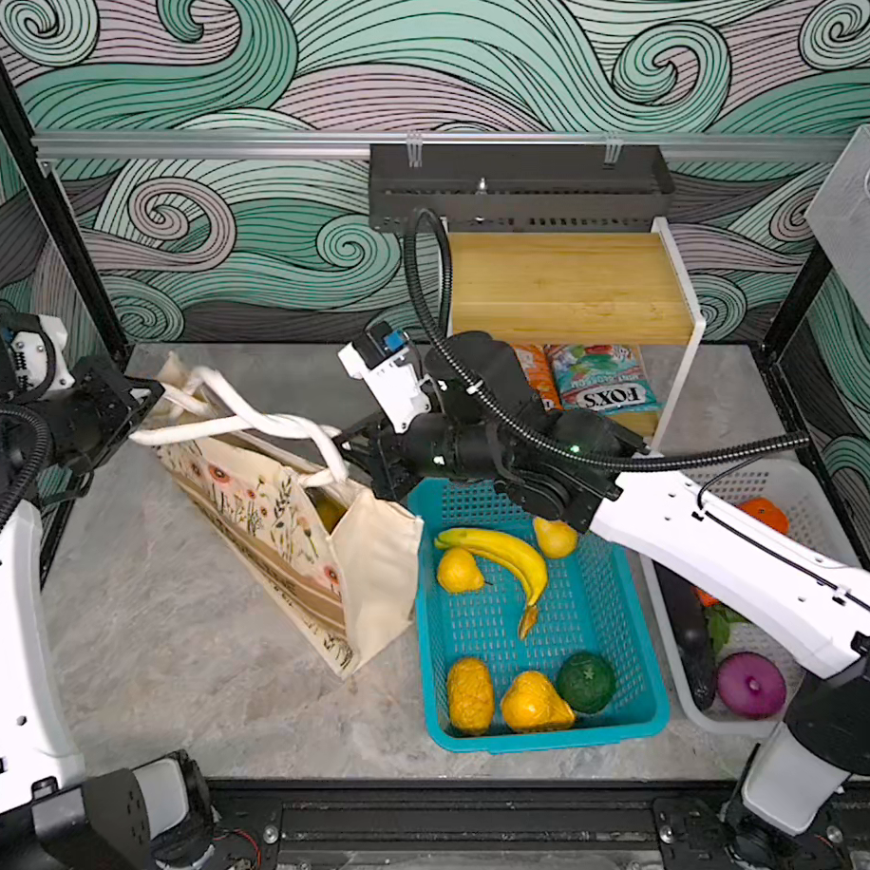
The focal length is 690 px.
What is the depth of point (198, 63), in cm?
91.4
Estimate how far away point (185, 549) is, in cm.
98.9
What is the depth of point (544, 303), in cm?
81.9
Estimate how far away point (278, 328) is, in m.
1.240
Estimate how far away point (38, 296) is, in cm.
103.4
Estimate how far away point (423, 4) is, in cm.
84.4
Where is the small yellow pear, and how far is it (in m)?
(458, 569), 0.909 m
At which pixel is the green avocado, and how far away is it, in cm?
(585, 682), 80.7 cm
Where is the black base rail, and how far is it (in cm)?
(253, 831), 74.4 cm
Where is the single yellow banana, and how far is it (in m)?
(509, 552), 0.913 m
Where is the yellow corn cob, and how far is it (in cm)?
(471, 696), 79.9 cm
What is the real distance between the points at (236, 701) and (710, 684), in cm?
57.2
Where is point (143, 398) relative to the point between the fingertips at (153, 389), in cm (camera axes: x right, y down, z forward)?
0.4, 0.9, -3.4
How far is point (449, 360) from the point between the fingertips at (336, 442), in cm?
22.7
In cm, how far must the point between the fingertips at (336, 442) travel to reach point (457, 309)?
23.6
